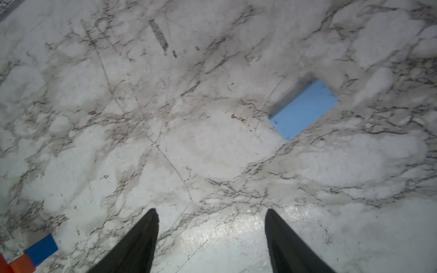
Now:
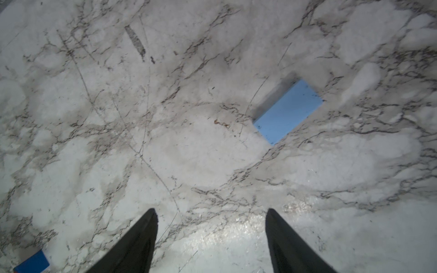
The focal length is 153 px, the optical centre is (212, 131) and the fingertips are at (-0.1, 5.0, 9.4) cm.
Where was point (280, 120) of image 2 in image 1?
[297, 117]
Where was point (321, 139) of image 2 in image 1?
[334, 137]
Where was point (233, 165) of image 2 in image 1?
[247, 158]
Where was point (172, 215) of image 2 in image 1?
[184, 204]
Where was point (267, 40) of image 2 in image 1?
[287, 41]
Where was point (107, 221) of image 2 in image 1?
[119, 208]
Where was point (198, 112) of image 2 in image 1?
[216, 106]
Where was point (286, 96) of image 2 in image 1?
[302, 95]
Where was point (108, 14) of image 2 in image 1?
[133, 8]
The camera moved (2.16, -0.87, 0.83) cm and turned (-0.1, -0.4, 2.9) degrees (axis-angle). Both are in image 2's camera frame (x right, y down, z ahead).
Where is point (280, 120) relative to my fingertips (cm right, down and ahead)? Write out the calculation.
Match in image 1: (297, 117)
Lens distortion: small
Corrected for the turn = (297, 117) rotated by (0.1, 0.4, -2.9) degrees = (298, 112)
Shift in x = 298 - 280 = 18 px
Pixels from centre = 298 - 212 = 86 px
Depth = (focal length * move right - pixels from centre * move ahead) / shift = (153 * 2.16 - 86 * 0.83) / 18 = (330.48 - 71.38) / 18 = 259.1 / 18 = 14.4 cm
Right of the camera = (x - centre x) * depth / focal length = (280 - 212) * 14.4 / 153 = 6.4 cm
Down from the camera = (y - centre y) * depth / focal length = (120 - 131) * 14.4 / 153 = -1.0 cm
Offset = (right, down, depth) - fingertips = (6.4, -1.0, 14.4) - (-0.1, 5.0, 9.4) = (6.5, -6.0, 5.0) cm
Would closing now pinch that exact spot? no
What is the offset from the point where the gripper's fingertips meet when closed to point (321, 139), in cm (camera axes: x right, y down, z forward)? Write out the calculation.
Match in image 1: (334, 137)
Lens distortion: small
Corrected for the turn = (334, 137) rotated by (0.1, 0.4, -2.9) degrees = (336, 131)
Shift in x = 336 - 321 = 15 px
Pixels from centre = 336 - 212 = 124 px
Depth = (focal length * move right - pixels from centre * move ahead) / shift = (153 * 2.16 - 124 * 0.83) / 15 = (330.48 - 102.92) / 15 = 227.56 / 15 = 15.2 cm
Right of the camera = (x - centre x) * depth / focal length = (321 - 212) * 15.2 / 153 = 10.8 cm
Down from the camera = (y - centre y) * depth / focal length = (139 - 131) * 15.2 / 153 = 0.8 cm
Offset = (right, down, depth) - fingertips = (10.8, 0.8, 15.2) - (-0.1, 5.0, 9.4) = (10.9, -4.2, 5.8) cm
Would closing now pinch that exact spot? no
